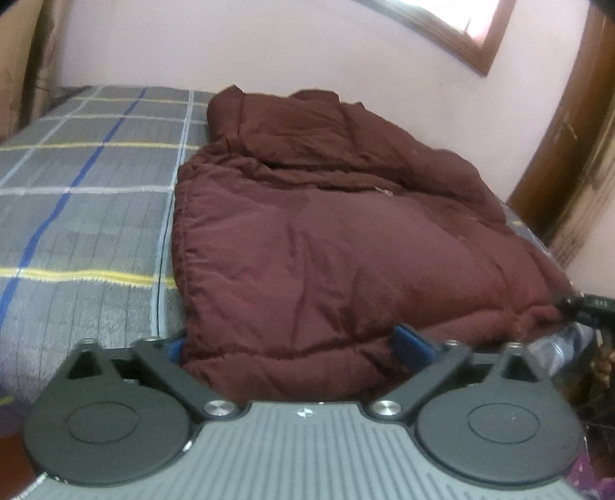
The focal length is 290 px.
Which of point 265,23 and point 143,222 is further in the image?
point 265,23

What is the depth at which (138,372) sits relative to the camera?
8.2 centimetres

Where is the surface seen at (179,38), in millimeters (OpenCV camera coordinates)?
(-267, -453, 428)

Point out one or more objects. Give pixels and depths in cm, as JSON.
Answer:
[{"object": "bed", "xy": [76, 215], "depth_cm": 17.0}, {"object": "pale pink wall", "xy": [269, 42], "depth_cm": 49.1}]

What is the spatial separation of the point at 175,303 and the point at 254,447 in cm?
13.3

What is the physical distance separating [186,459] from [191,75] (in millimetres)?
663

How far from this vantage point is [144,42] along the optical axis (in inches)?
15.93

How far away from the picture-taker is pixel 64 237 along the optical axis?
0.154m

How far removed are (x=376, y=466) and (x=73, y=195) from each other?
0.889 ft

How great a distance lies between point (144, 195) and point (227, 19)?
489mm

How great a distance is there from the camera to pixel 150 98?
415 mm

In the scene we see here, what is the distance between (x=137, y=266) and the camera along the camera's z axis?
0.165m

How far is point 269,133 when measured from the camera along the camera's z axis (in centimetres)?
33.0

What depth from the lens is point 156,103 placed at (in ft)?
1.311

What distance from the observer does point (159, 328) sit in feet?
0.470

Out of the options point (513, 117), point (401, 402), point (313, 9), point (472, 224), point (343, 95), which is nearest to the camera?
point (401, 402)

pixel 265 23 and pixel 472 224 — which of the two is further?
pixel 265 23

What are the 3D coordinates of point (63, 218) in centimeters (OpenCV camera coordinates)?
(-19.0, -2.9, 16.2)
